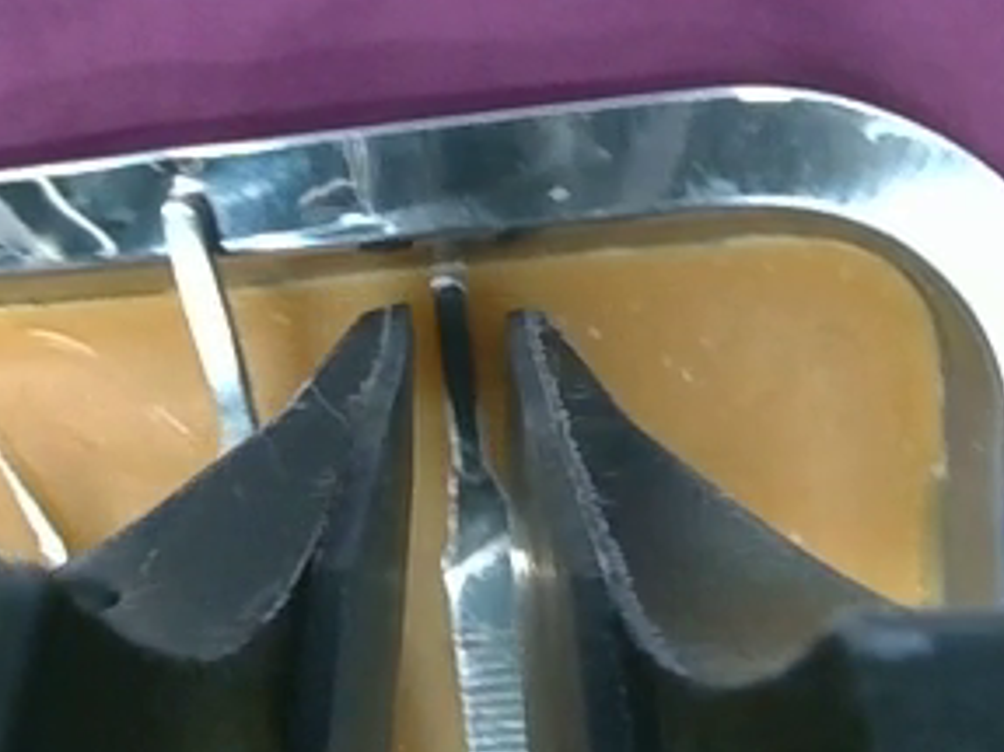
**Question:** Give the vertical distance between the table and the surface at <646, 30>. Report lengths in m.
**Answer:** 0.000 meters.

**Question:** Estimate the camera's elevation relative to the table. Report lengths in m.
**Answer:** 0.146 meters.

